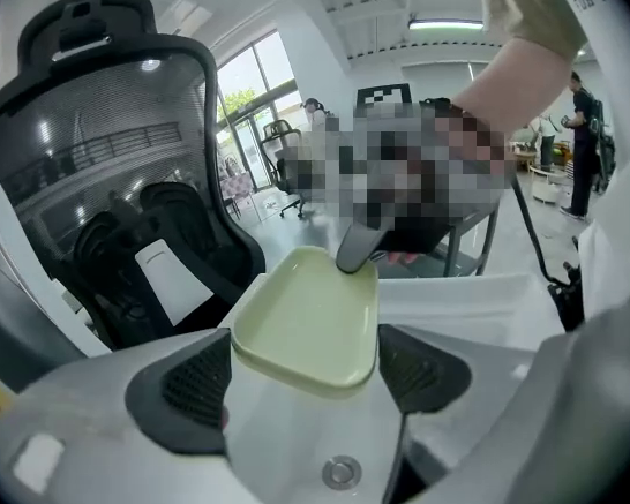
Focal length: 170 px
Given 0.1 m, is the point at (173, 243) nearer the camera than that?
Nope
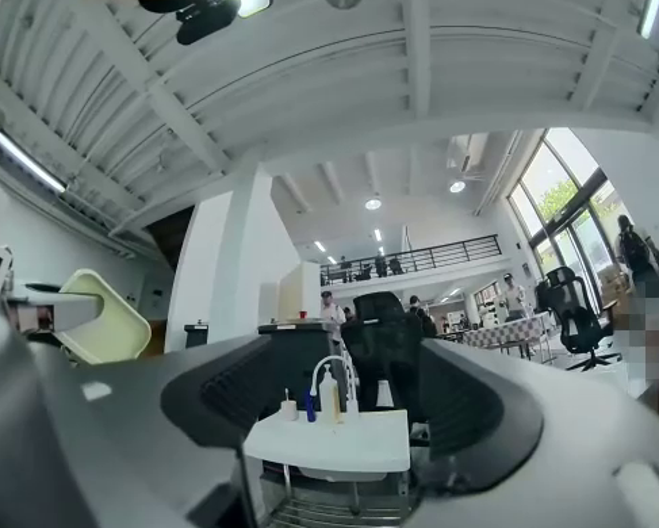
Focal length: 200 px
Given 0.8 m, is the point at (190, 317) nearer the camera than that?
Nope
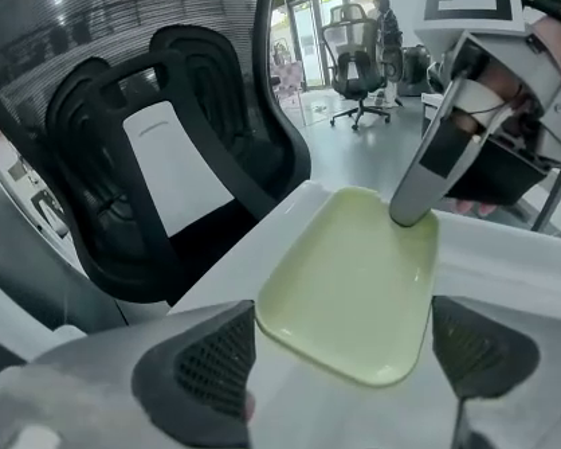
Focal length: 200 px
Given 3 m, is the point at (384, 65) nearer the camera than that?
Yep
